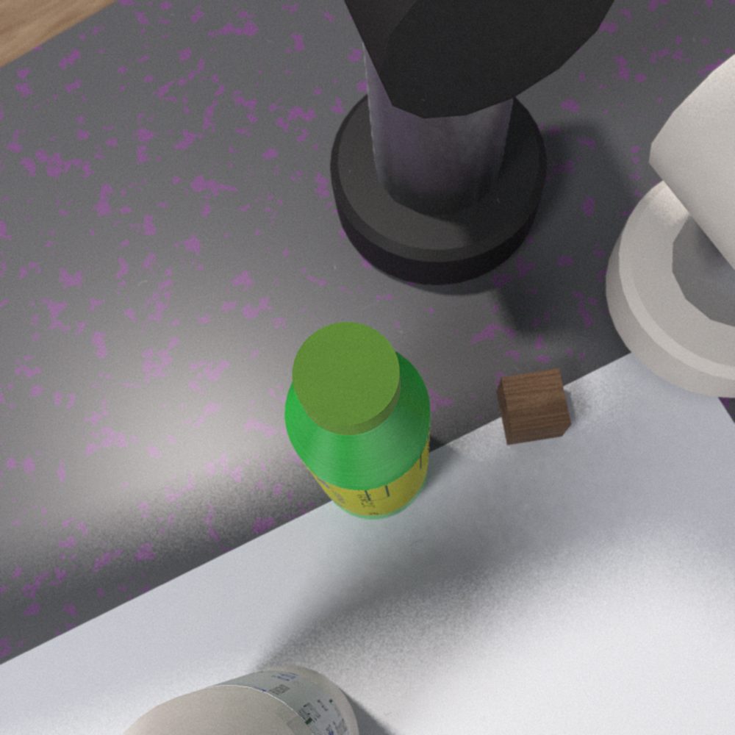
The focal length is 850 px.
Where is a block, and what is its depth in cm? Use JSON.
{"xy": [533, 406], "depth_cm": 35.6}
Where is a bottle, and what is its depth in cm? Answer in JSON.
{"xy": [359, 420], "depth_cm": 23.3}
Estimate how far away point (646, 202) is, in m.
0.370
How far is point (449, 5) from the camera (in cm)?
22.4
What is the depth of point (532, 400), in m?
0.357
